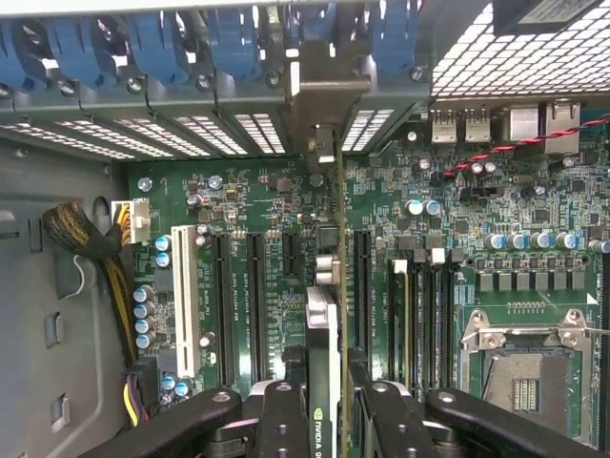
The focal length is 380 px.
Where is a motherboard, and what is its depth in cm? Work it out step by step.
Pixel: (475, 279)
Edge pixels: (136, 299), (602, 286)
Span in the image = sqrt((602 - 136)^2 + (299 - 286)^2) = 466 px
Actual span: about 27.1 cm
Depth = focal length * actual span / span in the image = 380 * 27.1 / 466 = 22.1 cm
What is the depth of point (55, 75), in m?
0.11
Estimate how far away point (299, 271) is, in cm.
21.9
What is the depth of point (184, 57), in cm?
10.1
